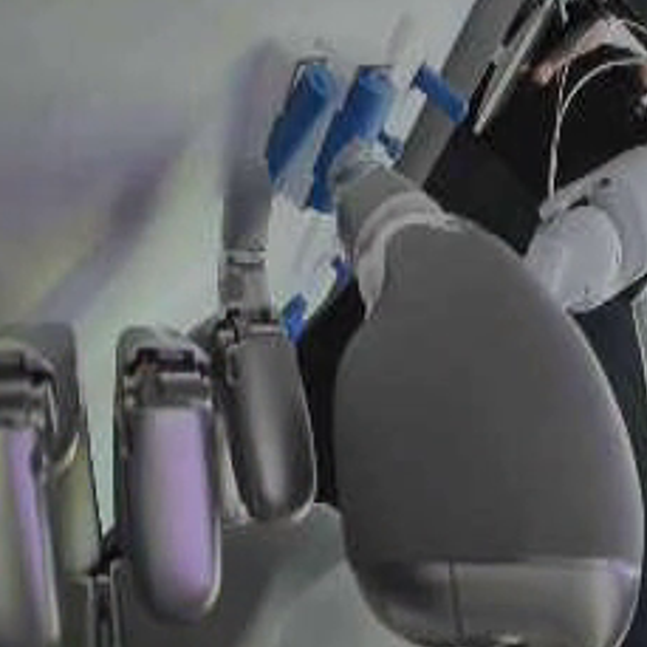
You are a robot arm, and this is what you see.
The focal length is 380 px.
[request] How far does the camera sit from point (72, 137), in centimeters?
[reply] 7.6
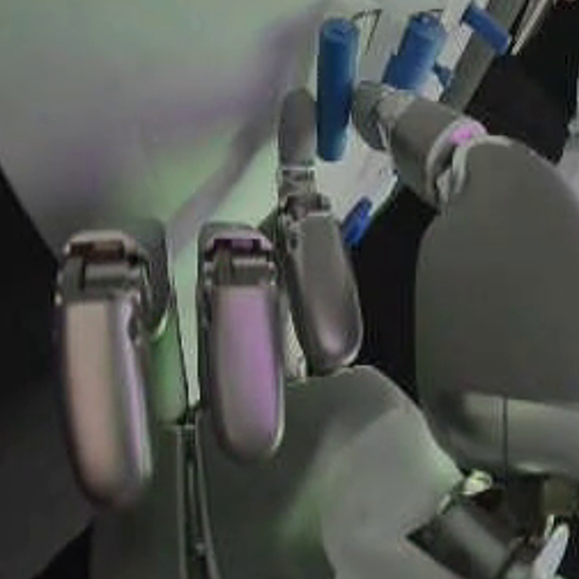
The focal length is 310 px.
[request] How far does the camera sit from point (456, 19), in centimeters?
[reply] 17.4
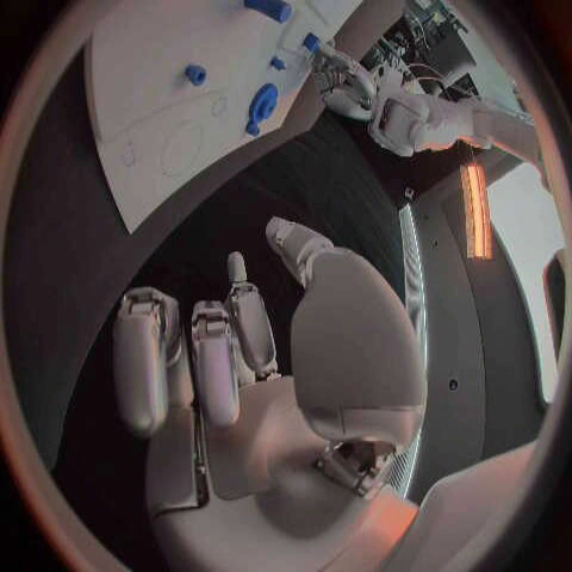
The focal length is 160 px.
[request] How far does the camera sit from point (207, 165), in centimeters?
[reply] 21.1
